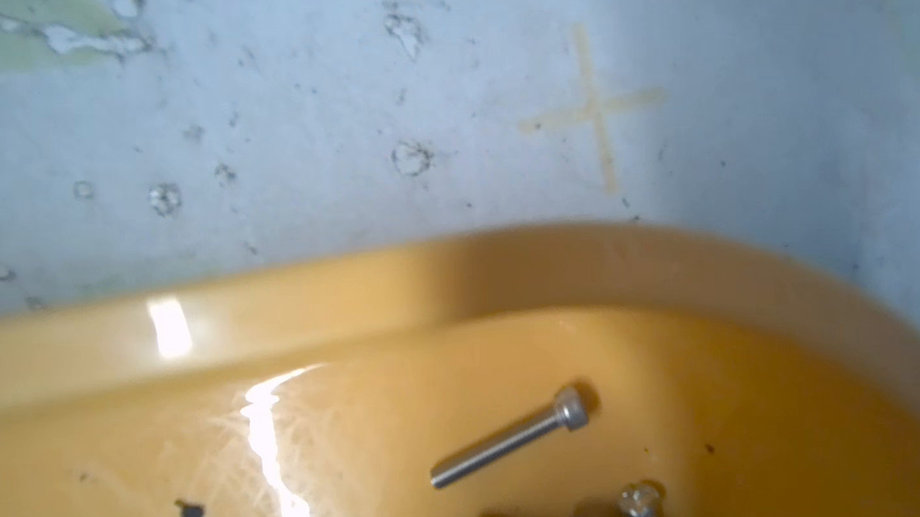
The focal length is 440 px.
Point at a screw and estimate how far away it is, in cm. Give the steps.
Position in the image: (566, 411)
Edges: (431, 478), (582, 402)
Size in the image = √((582 − 431)² + (478 − 402)²) = 169 px
True size ≈ 3.6 cm
Distance = focal length × true size / size in the image = 440 × 3.6 / 169 = 9.4 cm
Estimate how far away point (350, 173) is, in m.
0.091
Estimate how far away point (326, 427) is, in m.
0.093
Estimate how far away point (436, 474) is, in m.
0.095
